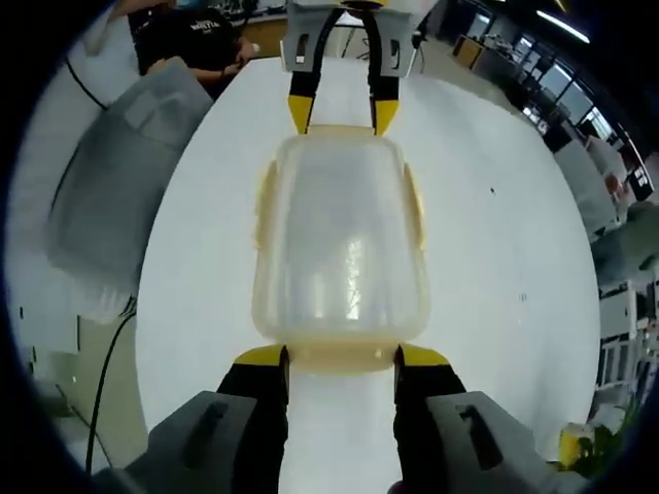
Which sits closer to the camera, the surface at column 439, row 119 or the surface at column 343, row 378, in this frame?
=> The surface at column 343, row 378.
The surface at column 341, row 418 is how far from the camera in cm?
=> 19.5 cm.
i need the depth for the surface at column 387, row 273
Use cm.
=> 18.6 cm.
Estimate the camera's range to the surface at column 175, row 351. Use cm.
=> 19.4 cm.
